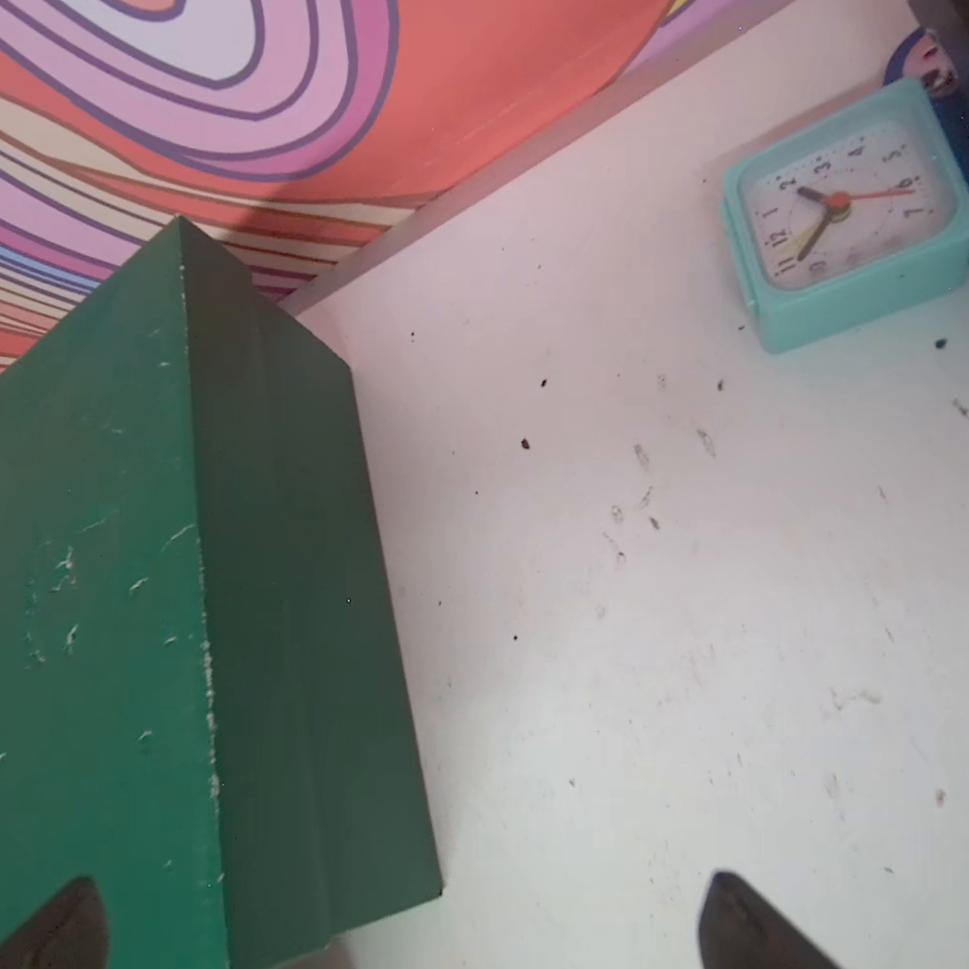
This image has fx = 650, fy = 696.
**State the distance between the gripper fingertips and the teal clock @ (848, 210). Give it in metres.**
0.244

